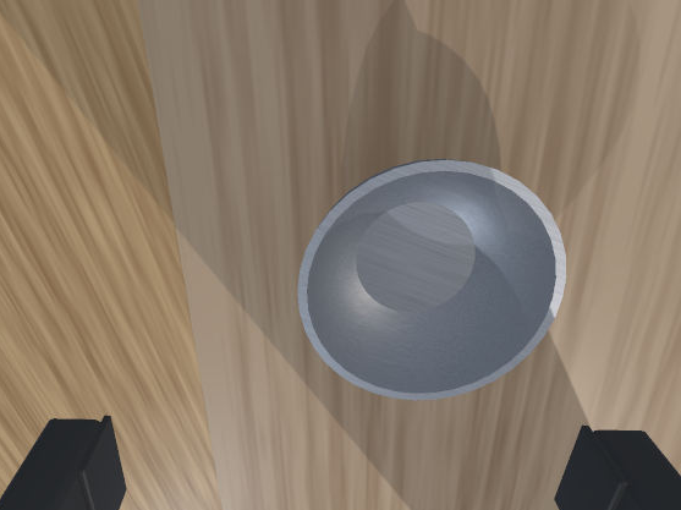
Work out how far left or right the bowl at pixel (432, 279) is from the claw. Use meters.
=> Maybe 0.039 m right.
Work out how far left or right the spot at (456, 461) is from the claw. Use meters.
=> Maybe 0.063 m right.
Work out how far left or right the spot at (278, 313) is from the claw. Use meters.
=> Maybe 0.019 m left.
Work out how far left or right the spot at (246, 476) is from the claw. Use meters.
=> Maybe 0.035 m left.
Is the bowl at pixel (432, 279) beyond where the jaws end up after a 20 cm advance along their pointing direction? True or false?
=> false
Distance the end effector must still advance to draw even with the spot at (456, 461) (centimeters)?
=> Around 9.1 cm to go.
